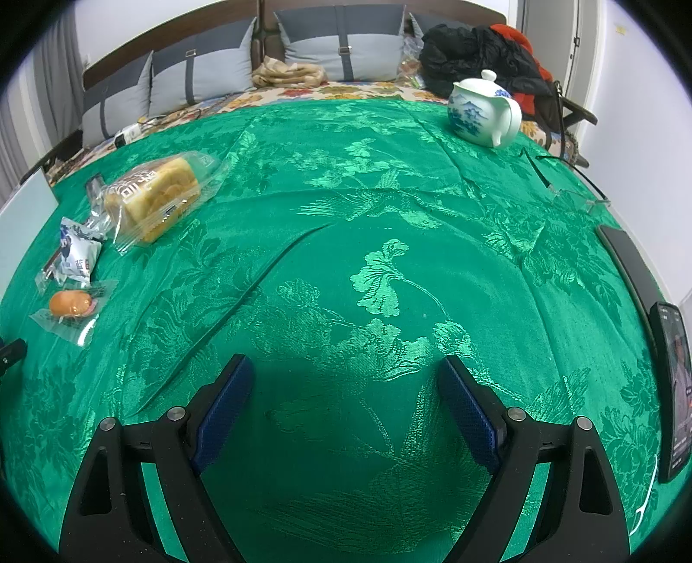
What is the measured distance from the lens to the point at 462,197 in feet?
0.653

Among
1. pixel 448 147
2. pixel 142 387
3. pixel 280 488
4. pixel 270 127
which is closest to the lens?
pixel 280 488

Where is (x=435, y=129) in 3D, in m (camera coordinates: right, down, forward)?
(0.129, -0.218, 0.309)

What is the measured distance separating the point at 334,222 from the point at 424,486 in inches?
6.34

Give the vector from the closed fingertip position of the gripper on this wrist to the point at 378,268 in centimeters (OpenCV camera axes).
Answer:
(1.9, -4.7, 2.3)

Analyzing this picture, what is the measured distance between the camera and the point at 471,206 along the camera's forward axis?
0.191 meters

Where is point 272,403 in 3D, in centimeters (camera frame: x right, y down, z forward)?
(-3.1, 5.2, 10.8)

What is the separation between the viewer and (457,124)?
28.2cm

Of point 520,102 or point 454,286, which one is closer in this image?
point 454,286

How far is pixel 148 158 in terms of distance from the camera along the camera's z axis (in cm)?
30.6

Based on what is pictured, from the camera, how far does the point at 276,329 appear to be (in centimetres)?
13.0

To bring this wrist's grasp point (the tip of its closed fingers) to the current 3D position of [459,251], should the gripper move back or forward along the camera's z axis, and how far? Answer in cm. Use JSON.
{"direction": "forward", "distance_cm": 3.1}

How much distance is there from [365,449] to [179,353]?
0.340ft

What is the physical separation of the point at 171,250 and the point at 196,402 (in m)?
0.138

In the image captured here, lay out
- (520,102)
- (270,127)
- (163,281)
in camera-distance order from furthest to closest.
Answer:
(520,102)
(270,127)
(163,281)

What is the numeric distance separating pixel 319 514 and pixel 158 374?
0.342ft

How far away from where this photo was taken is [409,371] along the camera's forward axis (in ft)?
0.381

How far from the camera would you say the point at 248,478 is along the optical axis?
0.086 meters

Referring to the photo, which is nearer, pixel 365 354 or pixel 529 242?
pixel 365 354

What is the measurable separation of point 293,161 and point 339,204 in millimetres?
92

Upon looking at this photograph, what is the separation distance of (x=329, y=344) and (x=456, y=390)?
62mm

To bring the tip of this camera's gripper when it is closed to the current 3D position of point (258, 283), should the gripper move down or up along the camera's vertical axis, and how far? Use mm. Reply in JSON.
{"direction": "up", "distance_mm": 38}

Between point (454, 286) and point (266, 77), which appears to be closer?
point (454, 286)

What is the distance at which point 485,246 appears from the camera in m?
0.164

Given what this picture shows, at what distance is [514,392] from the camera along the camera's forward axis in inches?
4.09

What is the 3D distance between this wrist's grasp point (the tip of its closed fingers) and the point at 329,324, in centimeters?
1.9

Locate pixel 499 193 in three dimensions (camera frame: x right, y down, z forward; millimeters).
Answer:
(146, -86, 208)
